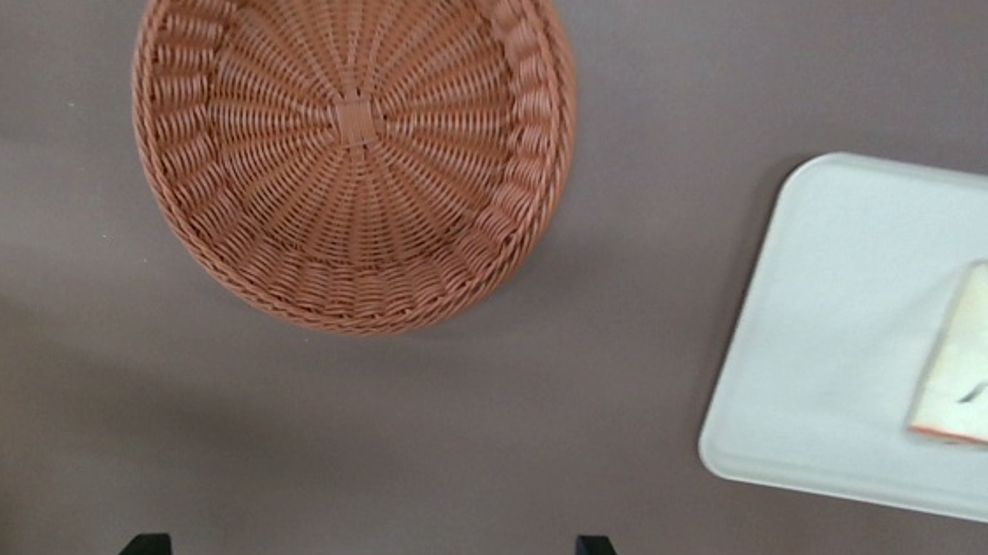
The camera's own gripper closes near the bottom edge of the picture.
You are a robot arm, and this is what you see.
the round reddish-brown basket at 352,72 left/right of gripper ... left
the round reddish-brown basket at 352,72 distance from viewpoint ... 48.1 cm
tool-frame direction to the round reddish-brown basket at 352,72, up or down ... up
